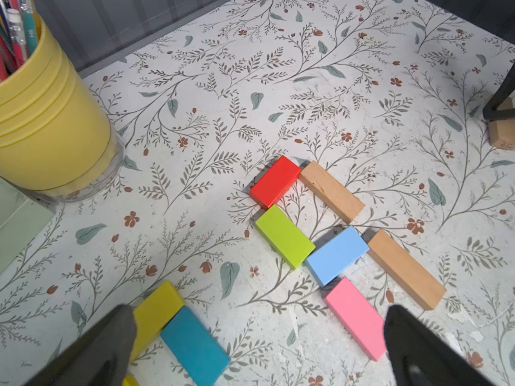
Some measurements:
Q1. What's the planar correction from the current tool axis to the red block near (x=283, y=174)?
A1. right by 3 cm, down by 6 cm

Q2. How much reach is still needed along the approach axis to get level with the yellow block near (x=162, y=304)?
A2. 10 cm

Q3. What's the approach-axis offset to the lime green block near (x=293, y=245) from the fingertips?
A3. 14 cm

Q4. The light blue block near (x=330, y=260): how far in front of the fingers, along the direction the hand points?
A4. 13 cm

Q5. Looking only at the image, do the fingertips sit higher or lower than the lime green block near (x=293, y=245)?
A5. lower

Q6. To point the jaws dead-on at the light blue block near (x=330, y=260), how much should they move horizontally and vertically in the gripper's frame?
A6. right by 7 cm, down by 11 cm

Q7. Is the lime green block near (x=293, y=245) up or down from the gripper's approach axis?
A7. down

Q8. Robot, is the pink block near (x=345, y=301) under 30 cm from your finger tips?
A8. yes

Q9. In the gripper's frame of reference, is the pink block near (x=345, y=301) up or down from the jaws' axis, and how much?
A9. down by 13 cm

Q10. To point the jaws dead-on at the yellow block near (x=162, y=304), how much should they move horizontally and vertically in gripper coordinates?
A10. left by 9 cm, down by 13 cm

